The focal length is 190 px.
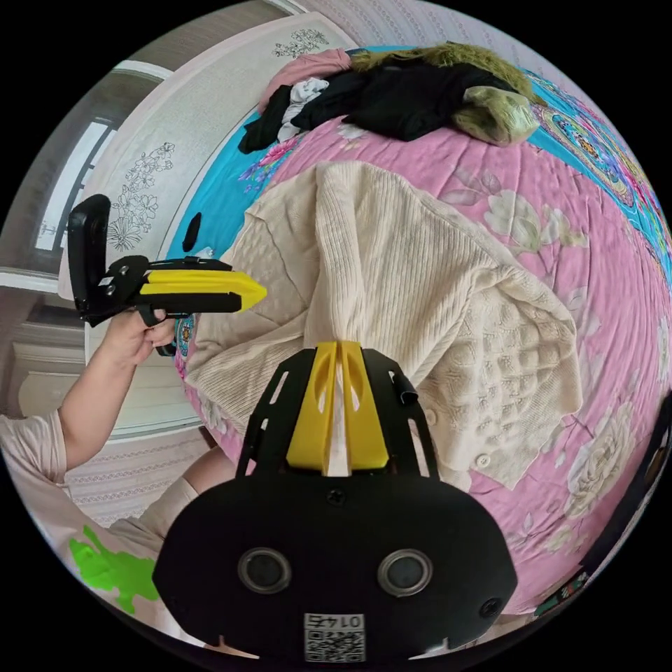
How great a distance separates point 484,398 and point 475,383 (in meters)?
0.02

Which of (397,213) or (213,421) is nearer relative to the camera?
(397,213)

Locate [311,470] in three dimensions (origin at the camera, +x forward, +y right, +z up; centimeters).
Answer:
(5.6, -0.7, -4.2)

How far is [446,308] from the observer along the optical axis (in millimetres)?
157

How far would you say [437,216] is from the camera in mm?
169

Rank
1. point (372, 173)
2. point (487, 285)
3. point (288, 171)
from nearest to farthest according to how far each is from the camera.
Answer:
point (487, 285), point (372, 173), point (288, 171)

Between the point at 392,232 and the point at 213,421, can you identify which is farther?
the point at 213,421

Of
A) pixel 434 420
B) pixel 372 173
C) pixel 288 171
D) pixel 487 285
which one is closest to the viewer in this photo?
pixel 487 285

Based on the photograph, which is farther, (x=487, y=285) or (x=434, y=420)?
(x=434, y=420)

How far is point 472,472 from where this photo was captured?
16.9 centimetres

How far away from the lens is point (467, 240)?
155 millimetres

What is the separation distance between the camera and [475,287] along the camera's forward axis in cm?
15.4

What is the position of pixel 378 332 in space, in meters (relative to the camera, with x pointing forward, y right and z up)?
(0.188, 0.043, 0.009)

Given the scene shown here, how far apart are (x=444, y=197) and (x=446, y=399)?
0.816ft

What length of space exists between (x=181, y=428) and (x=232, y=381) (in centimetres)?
161.6

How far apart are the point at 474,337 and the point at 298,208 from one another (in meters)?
0.31

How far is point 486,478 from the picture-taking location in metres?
0.16

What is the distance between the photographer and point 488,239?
149 mm

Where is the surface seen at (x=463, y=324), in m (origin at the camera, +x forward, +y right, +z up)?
(0.157, 0.120, 0.016)

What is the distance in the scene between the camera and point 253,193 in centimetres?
38.0

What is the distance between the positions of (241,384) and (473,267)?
324 mm

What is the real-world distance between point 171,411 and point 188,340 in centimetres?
124.6

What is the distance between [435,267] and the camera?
0.553ft
